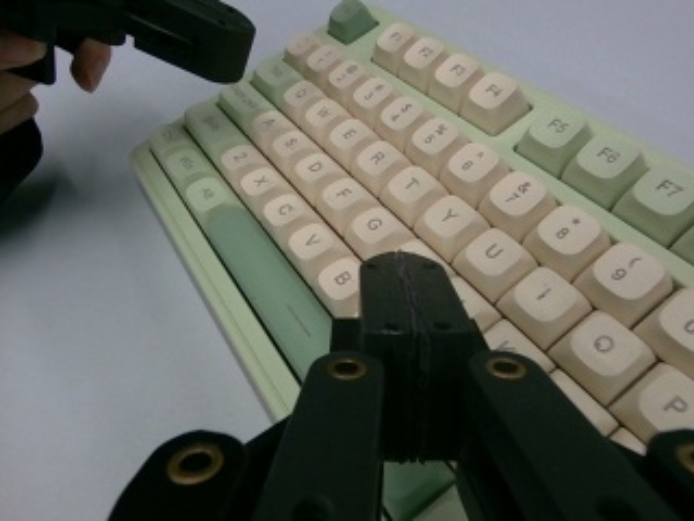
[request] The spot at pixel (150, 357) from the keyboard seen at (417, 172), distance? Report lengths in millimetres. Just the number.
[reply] 119
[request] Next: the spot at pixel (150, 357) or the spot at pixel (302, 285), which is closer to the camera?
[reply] spot at pixel (302, 285)
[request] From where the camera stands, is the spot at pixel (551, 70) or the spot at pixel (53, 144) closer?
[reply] spot at pixel (551, 70)
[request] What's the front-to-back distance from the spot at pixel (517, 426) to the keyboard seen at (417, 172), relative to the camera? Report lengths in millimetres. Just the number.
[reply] 104
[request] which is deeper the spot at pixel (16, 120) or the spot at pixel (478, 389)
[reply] spot at pixel (16, 120)
